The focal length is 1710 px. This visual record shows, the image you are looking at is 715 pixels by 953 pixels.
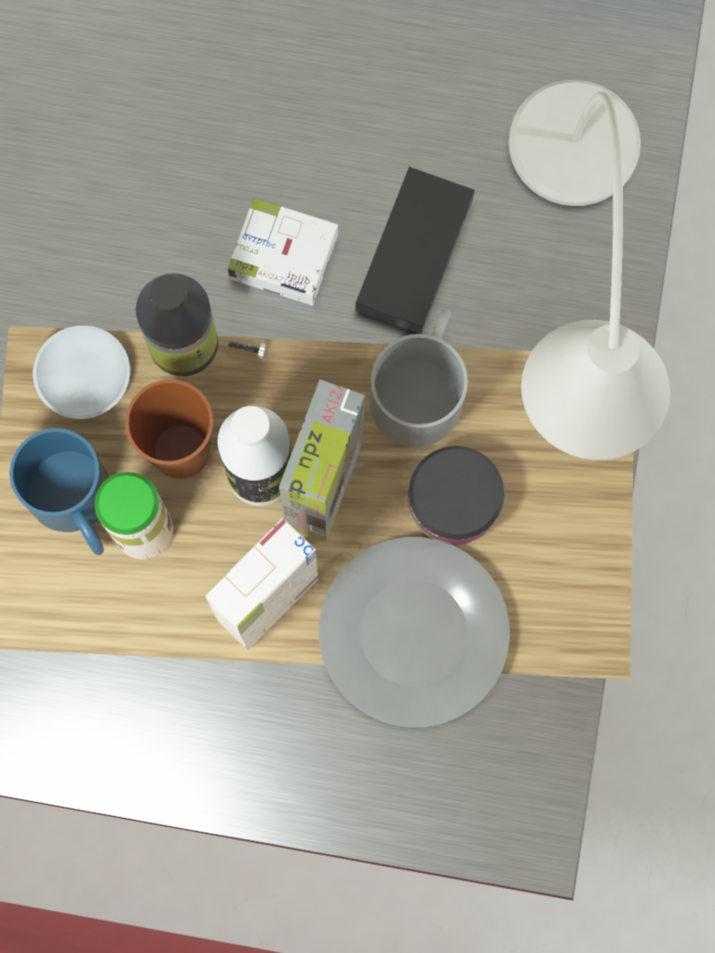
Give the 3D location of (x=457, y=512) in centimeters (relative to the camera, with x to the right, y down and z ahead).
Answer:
(8.8, 3.2, 150.9)

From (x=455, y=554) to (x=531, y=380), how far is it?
0.212 meters

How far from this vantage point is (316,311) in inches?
62.30

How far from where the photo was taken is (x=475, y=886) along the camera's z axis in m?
2.236

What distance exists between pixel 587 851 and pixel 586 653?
31.78 inches

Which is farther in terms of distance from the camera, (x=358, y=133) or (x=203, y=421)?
(x=358, y=133)

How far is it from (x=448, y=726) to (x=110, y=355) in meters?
0.455

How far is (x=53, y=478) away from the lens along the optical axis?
1542 mm

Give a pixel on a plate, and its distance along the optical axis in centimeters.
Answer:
(413, 632), 151.7 centimeters

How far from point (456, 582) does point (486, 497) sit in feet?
0.264

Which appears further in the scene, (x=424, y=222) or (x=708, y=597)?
(x=708, y=597)

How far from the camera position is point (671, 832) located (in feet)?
7.394

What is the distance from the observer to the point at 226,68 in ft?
5.353

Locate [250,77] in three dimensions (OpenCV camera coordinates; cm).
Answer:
(-10.2, -38.0, 163.0)

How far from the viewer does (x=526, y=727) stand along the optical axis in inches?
59.27

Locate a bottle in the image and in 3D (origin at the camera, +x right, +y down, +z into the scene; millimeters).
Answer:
(177, 324), at (-153, -129, 1451)

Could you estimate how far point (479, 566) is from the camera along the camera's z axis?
1.520 meters

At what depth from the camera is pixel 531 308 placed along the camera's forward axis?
5.202 feet

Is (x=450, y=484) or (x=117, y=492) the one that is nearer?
(x=117, y=492)
